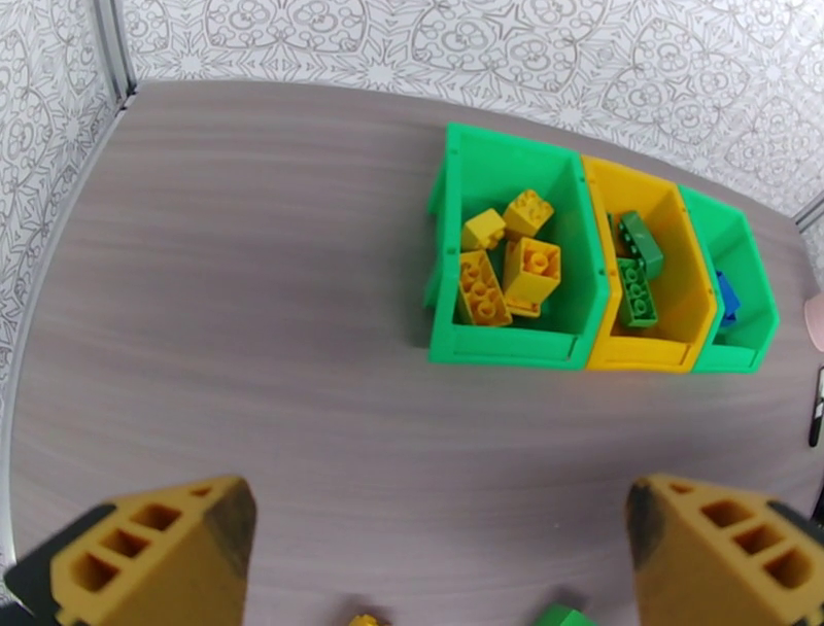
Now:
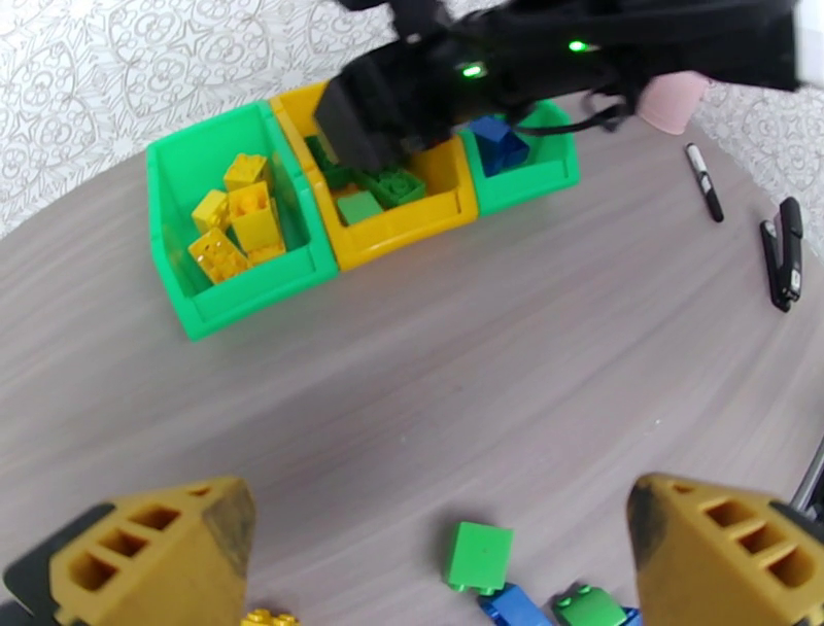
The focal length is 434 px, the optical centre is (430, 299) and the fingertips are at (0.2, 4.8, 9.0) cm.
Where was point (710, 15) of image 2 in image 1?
out of view
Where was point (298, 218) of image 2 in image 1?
[570, 299]
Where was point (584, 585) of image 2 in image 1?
out of view
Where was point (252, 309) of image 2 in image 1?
[500, 363]
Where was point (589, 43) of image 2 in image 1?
out of view
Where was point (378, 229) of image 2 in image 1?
[627, 349]
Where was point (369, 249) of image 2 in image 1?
[613, 364]
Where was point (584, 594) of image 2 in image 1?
out of view
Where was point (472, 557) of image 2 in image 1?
out of view
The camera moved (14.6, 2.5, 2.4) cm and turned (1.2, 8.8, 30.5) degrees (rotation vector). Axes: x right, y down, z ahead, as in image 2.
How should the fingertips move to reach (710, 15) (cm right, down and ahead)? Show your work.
In image 1: out of view, so can't triangulate
Estimated depth: about 9.6 cm
Right of the camera: about 9.7 cm
Down from the camera: about -9.8 cm
From the fingertips = (right, down, depth) - fingertips = (9.7, -9.8, 9.6) - (0.2, 4.8, 9.0) = (9.5, -14.6, 0.6) cm
Is that point where the fingertips would close? no
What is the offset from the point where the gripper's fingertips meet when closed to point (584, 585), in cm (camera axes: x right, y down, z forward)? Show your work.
In image 1: out of view, so can't triangulate
Estimated depth: about 21.8 cm
Right of the camera: about 10.0 cm
Down from the camera: about 18.6 cm
From the fingertips = (right, down, depth) - fingertips = (10.0, 18.6, 21.8) - (0.2, 4.8, 9.0) = (9.8, 13.8, 12.8) cm
Is that point where the fingertips would close? no
